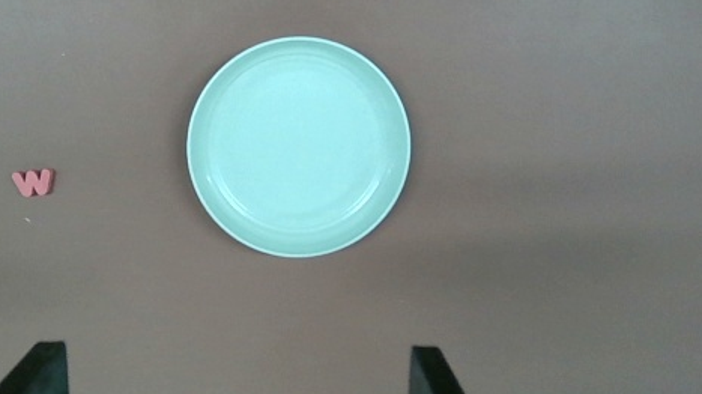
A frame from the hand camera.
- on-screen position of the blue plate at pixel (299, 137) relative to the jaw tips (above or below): Above.
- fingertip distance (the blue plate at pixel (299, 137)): 37.9 cm.
